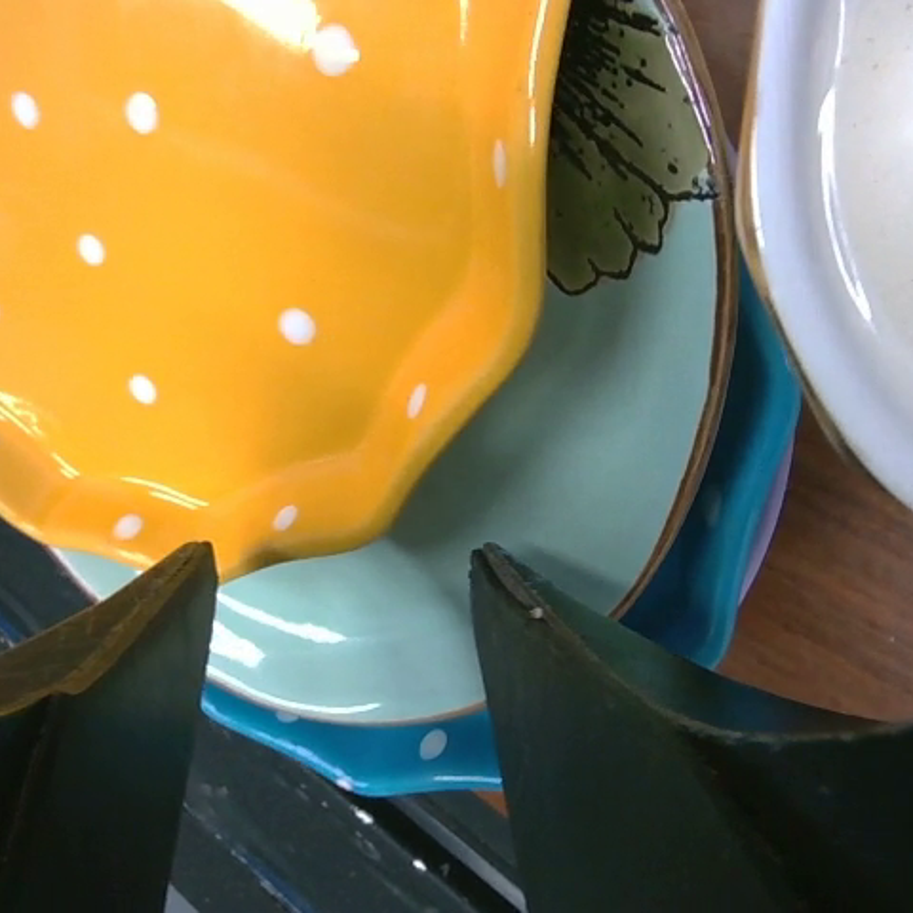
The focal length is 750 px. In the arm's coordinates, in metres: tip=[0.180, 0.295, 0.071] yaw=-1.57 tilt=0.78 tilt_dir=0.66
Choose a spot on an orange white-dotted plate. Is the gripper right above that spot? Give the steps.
Orange white-dotted plate: at (181, 271)
Spot straight below the gripper: (339, 558)
Error right in the image ≈ -0.039 m
Error up in the image ≈ 0.055 m
Image right, in the arm's axes = (cos(yaw), sin(yaw)) = (cos(-1.57), sin(-1.57)) = (0.001, -1.000)
Image up, in the arm's axes = (-sin(yaw), cos(yaw)) = (1.000, 0.001)
Move = error right · image right + error up · image up = -0.039 · (0.001, -1.000) + 0.055 · (1.000, 0.001) = (0.055, 0.039) m
Target = tip + move = (0.180, 0.295) + (0.055, 0.039) = (0.235, 0.334) m
Length of the move = √(0.055² + 0.039²) = 0.067 m
Lined up (within 0.02 m)? 0.067 ≥ 0.02, so no
